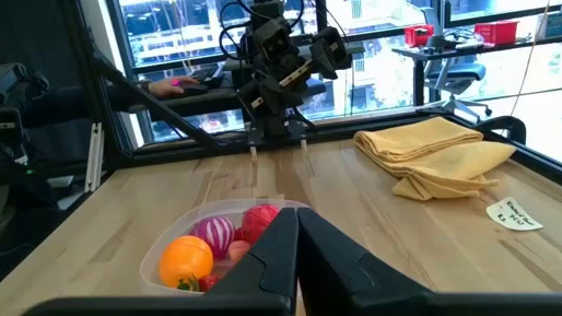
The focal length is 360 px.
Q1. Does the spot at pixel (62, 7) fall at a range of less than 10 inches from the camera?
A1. No

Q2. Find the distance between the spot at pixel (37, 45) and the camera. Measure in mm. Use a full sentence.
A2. In this image, the depth of the spot at pixel (37, 45) is roughly 2637 millimeters.

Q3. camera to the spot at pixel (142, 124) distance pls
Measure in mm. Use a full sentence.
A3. The distance between the lens and the spot at pixel (142, 124) is 853 millimeters.

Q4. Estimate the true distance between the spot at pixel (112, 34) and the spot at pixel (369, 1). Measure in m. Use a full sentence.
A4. distance from the spot at pixel (112, 34) to the spot at pixel (369, 1) is roughly 2.427 meters

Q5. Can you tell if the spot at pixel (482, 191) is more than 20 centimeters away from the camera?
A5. Yes

